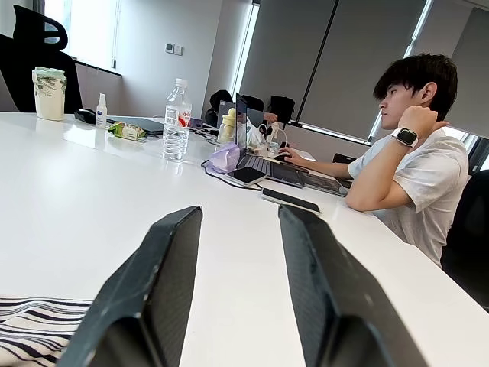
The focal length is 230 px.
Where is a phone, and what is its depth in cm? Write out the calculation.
Pixel: (270, 195)
Endpoints: (262, 193), (320, 211)
Apparent size = √((320 − 262)² + (211 − 193)²) = 61 px
Physical size ≈ 16.2 cm
Distance = focal length × physical size ÷ apparent size = 230 × 16.2 ÷ 61 = 61.1 cm
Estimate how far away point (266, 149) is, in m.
1.233
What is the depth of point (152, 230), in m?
0.072
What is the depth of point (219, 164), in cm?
69.7
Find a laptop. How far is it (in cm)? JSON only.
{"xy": [286, 176], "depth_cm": 87.7}
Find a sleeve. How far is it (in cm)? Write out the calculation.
Pixel: (430, 175)
Endpoints: (416, 157), (442, 195)
Apparent size = √((442 − 416)² + (195 − 157)²) = 46 px
Physical size ≈ 13.0 cm
Distance = focal length × physical size ÷ apparent size = 230 × 13.0 ÷ 46 = 65.0 cm
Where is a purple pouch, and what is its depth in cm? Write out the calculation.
Pixel: (223, 160)
Endpoints: (213, 169), (239, 150)
Apparent size = √((239 − 213)² + (169 − 150)²) = 32 px
Physical size ≈ 10.0 cm
Distance = focal length × physical size ÷ apparent size = 230 × 10.0 ÷ 32 = 71.9 cm
